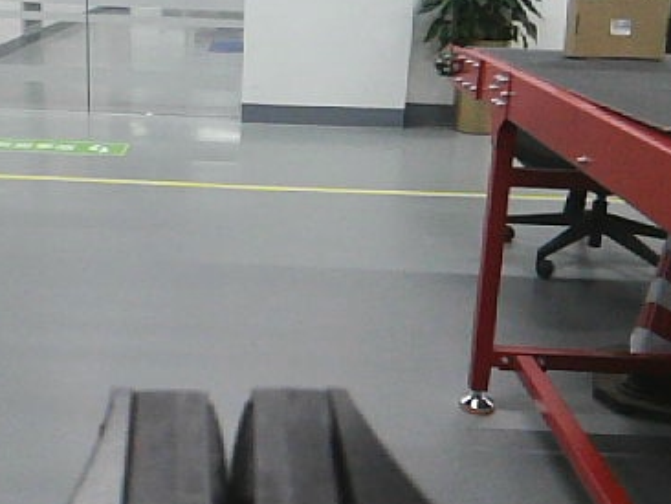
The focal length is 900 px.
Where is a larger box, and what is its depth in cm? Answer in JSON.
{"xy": [609, 26], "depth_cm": 213.4}
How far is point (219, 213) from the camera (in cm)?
348.2
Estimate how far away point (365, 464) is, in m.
0.096
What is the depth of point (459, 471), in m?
1.828
